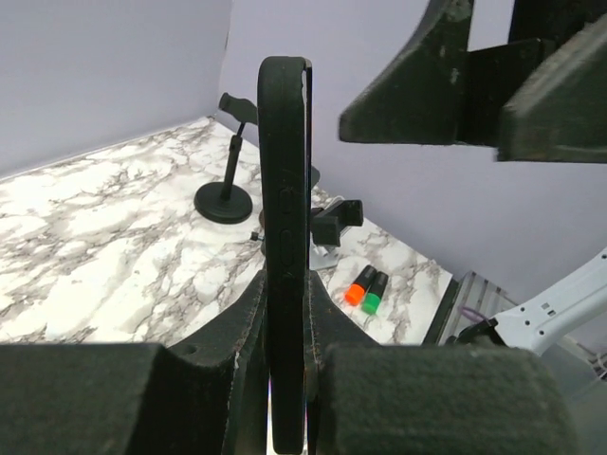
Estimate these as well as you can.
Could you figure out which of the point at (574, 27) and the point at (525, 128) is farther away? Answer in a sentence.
The point at (574, 27) is further away.
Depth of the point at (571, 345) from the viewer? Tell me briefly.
Roughly 74.3cm.
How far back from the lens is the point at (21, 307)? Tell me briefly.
47.1cm, roughly.
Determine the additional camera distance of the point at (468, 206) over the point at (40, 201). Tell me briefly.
Roughly 15.3cm.
